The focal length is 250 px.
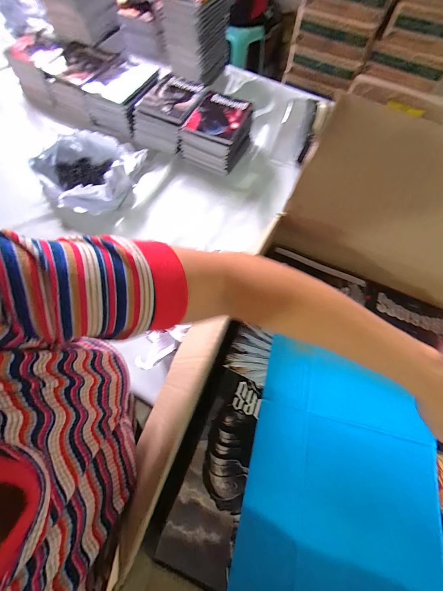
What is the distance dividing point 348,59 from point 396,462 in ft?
5.938

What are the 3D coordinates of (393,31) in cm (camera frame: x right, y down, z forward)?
(82.6, -126.8, 118.4)

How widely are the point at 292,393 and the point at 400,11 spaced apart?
5.909 ft

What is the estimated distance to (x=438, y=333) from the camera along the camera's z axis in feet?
1.171

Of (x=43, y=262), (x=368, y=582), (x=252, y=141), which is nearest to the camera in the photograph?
(x=43, y=262)

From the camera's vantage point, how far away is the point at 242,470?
276mm

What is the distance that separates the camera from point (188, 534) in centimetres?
25.0

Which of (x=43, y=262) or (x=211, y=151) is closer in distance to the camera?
(x=43, y=262)

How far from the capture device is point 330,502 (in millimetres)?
267

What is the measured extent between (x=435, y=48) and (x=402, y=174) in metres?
1.547

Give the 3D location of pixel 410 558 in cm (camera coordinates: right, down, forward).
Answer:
(19.2, 26.7, 25.0)

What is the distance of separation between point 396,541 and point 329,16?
1.906m

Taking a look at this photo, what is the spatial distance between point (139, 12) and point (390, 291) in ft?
3.979

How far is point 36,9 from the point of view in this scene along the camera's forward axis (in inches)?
34.02

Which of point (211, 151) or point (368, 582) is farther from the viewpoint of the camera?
point (211, 151)

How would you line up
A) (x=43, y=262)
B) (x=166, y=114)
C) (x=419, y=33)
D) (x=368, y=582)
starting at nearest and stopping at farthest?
1. (x=43, y=262)
2. (x=368, y=582)
3. (x=166, y=114)
4. (x=419, y=33)

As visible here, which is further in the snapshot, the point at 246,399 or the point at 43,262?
the point at 246,399

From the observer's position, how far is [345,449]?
0.956ft

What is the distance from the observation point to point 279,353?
32.8 cm

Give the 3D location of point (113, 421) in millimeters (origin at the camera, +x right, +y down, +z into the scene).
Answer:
(-114, 133, 262)

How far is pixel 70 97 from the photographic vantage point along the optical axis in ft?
2.486

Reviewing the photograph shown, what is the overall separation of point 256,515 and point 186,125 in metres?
0.837

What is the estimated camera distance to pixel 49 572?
17.1 centimetres
